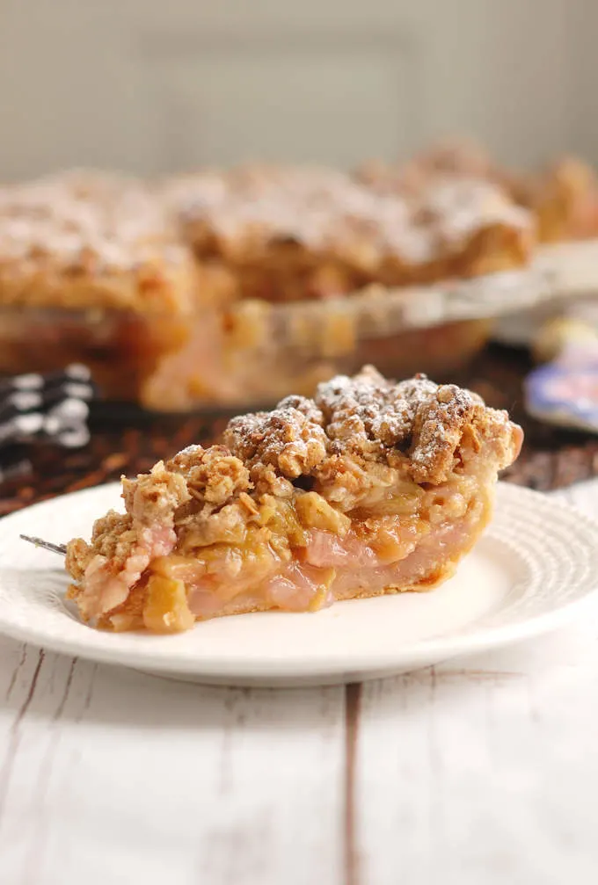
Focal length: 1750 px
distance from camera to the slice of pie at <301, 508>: 0.420m.
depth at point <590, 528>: 0.448m.
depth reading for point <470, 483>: 0.432m.
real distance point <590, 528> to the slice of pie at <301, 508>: 0.080m.
